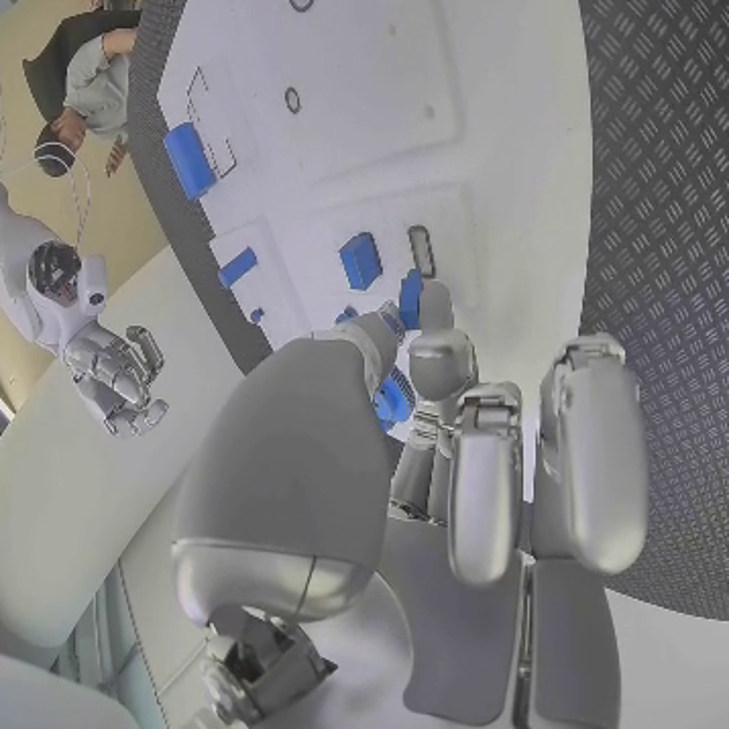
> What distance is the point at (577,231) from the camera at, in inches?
3.2 inches
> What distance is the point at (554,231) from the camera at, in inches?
3.5 inches
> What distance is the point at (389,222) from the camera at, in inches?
5.3 inches
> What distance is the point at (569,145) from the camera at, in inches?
2.7 inches
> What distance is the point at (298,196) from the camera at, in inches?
6.7 inches
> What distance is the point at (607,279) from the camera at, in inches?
3.4 inches
